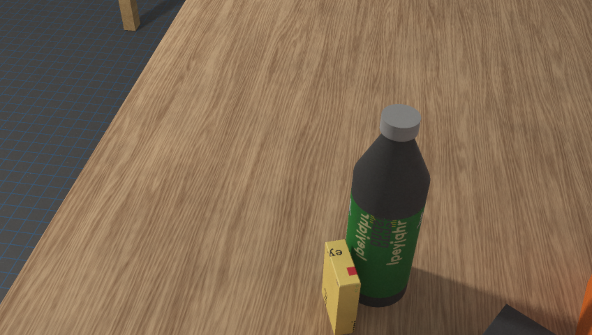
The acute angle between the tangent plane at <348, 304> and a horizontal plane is 90 degrees.
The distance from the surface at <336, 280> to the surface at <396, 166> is 0.111 meters.
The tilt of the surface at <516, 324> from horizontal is 0 degrees.
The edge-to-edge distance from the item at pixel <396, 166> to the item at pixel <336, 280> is 0.004 meters.
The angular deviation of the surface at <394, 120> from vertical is 90 degrees.
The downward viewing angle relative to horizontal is 42 degrees.
